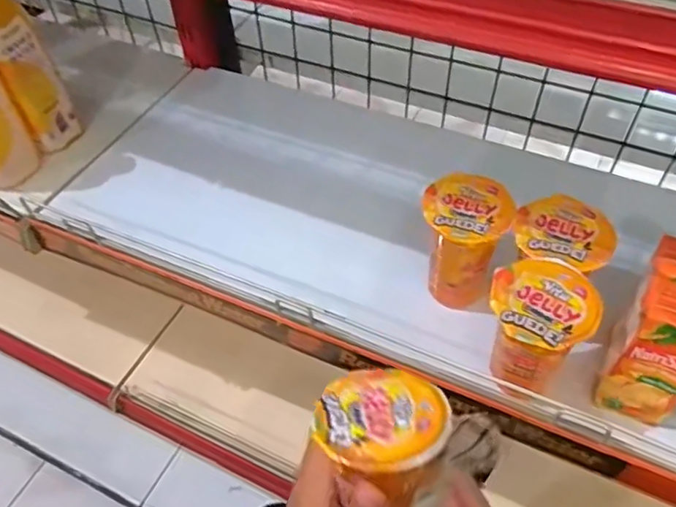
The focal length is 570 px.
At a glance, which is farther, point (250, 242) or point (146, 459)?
point (146, 459)

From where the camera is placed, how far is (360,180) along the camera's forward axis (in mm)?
617

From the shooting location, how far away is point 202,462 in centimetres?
112.4

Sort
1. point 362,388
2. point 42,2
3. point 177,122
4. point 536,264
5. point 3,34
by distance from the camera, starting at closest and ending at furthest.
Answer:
point 362,388 → point 536,264 → point 3,34 → point 177,122 → point 42,2

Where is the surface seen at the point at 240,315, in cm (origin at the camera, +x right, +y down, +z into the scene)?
(-9.0, 5.7, 53.0)

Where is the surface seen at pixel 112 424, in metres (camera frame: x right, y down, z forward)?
(-0.468, 0.357, 1.195)

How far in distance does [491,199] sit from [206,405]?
568mm

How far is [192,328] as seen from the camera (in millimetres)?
900

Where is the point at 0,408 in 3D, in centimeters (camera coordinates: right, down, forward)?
(-68.4, 31.4, 116.3)

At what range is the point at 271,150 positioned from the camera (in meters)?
0.63

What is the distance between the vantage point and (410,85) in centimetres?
68.7

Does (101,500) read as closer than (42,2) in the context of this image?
No

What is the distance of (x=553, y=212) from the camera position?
435 mm

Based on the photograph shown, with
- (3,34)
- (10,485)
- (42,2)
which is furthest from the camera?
(10,485)

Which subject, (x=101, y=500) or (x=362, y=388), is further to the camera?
(x=101, y=500)

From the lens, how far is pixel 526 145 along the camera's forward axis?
0.67 meters

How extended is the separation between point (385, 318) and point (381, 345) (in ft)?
0.32

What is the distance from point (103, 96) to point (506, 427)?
0.61m

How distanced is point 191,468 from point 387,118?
0.79 metres

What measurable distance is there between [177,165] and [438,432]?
0.46 meters

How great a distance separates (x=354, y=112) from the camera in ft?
2.46

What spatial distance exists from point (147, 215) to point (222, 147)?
0.11 m

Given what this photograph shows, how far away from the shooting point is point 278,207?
1.973 feet
